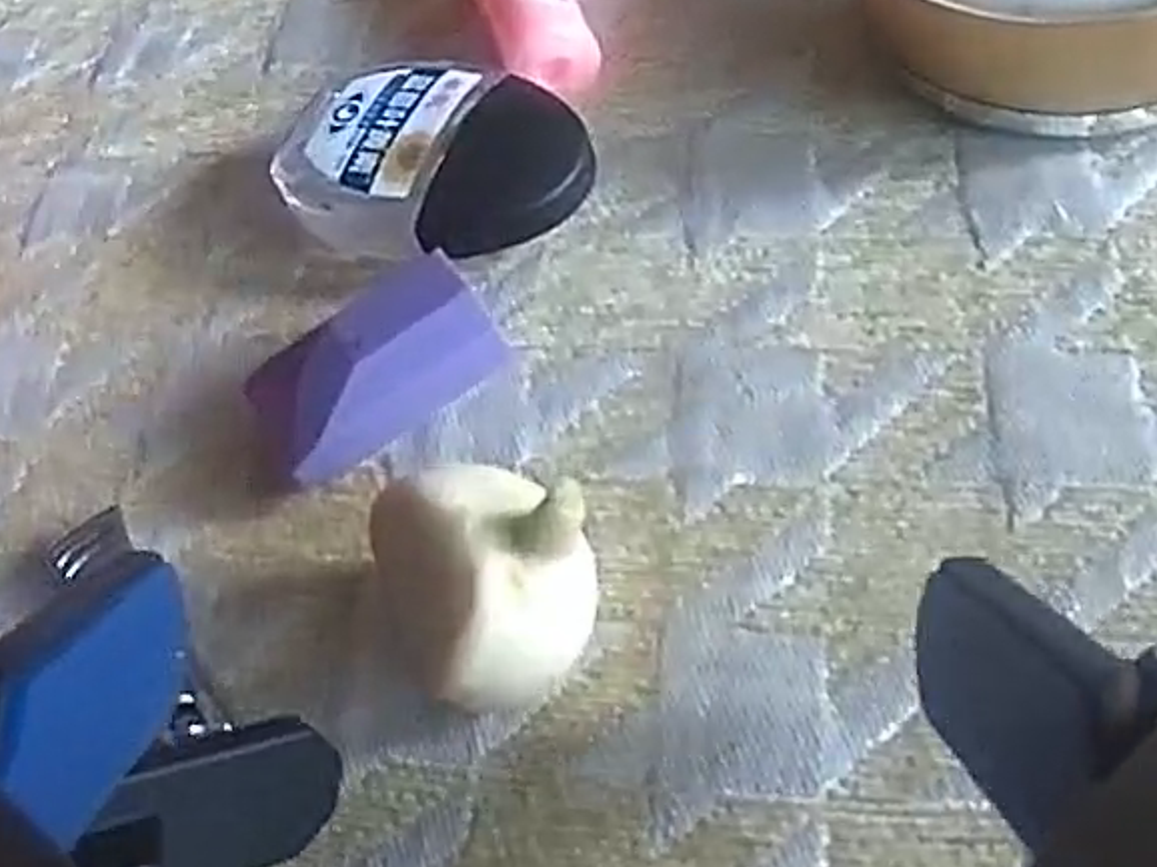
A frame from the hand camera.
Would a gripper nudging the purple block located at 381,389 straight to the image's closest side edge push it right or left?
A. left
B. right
A. left
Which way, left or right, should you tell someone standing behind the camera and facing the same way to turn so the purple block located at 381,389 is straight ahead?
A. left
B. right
A. left
